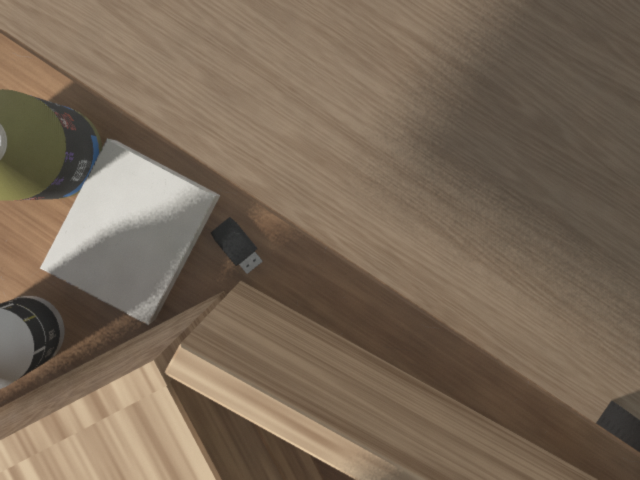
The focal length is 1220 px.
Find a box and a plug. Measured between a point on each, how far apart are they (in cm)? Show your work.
Box: at (130, 231), depth: about 82.3 cm
Plug: at (236, 245), depth: about 85.0 cm
Difference across the image: about 7.0 cm
Depth difference = 85.0 - 82.3 = 2.7 cm
Total distance = sqrt(difference across the image^2 + depth difference^2) = sqrt(7.0^2 + 2.7^2) = 7.5 cm
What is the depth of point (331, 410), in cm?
54.5
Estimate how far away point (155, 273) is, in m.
0.825
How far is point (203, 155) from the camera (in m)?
1.659
